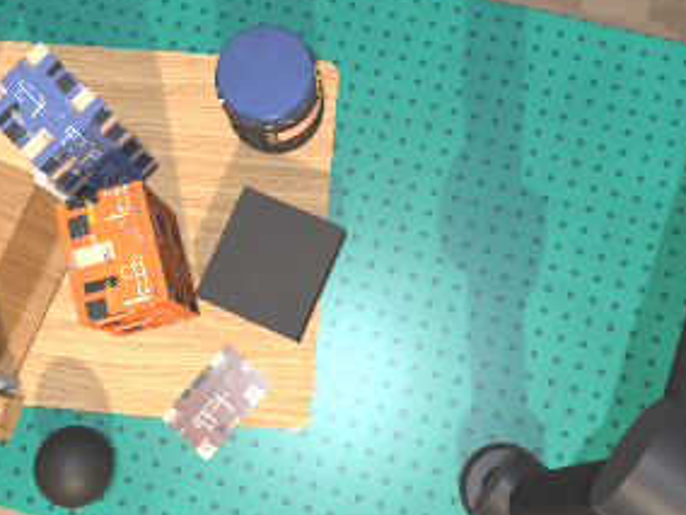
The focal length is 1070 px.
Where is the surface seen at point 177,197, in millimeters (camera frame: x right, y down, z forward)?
(-151, -55, 970)

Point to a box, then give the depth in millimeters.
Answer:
(271, 264), 920 millimeters

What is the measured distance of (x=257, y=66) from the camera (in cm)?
86.7

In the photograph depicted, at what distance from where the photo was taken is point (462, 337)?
0.95 meters

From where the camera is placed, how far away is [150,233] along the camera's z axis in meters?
0.81

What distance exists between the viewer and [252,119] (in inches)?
34.09

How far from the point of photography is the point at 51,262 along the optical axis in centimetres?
95.7

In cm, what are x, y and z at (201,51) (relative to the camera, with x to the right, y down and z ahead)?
(-13.3, -19.3, 99.0)

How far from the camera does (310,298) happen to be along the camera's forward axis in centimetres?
91.6

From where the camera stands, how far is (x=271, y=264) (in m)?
0.92

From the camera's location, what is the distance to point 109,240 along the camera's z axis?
81.1 centimetres
